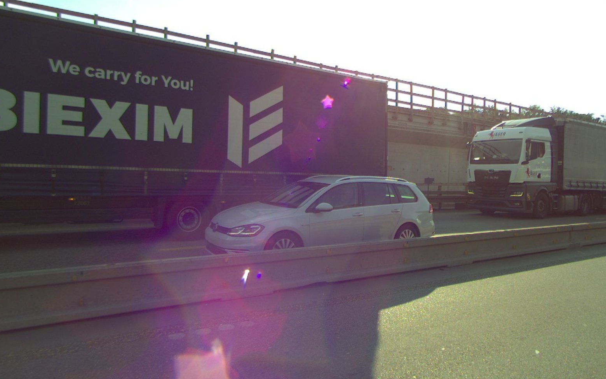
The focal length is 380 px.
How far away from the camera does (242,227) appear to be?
6203 millimetres

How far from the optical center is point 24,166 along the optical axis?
6.57 meters

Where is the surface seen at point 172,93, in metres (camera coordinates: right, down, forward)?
(-2.69, -1.91, 7.78)

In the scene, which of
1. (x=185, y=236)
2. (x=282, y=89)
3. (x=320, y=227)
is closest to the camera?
(x=320, y=227)

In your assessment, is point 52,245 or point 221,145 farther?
point 221,145

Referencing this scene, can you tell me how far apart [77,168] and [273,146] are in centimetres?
407

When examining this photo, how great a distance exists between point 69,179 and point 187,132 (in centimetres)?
233

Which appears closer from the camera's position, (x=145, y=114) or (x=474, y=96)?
(x=145, y=114)

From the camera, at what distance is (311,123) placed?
9563 millimetres

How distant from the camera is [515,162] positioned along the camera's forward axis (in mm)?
14856

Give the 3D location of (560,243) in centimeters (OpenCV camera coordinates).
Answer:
(571, 115, 860)

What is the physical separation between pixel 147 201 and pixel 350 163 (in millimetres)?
5151

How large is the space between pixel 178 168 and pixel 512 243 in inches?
274

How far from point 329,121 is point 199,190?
373 centimetres

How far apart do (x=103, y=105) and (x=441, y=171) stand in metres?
20.4

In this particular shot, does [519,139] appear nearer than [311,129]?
No

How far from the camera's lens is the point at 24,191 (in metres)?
6.60

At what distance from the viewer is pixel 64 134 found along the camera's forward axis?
22.5 feet

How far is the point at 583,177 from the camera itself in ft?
56.5

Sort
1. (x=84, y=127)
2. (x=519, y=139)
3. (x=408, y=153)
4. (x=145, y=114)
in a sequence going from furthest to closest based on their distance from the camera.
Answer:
1. (x=408, y=153)
2. (x=519, y=139)
3. (x=145, y=114)
4. (x=84, y=127)

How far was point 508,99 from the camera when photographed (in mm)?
24696

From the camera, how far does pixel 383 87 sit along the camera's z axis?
10.8 m

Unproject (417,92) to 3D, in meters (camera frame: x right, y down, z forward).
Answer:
(6.16, -5.04, 20.59)
